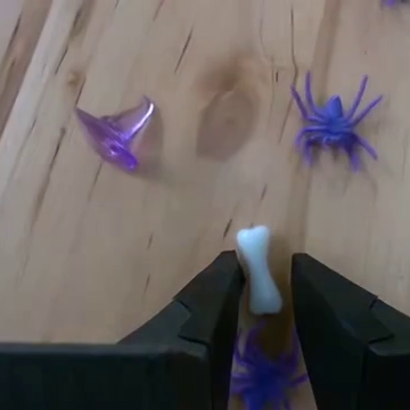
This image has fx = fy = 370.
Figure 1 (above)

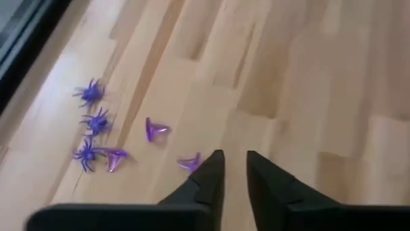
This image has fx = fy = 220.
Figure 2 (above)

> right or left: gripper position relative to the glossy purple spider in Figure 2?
Right
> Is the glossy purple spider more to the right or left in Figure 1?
Right
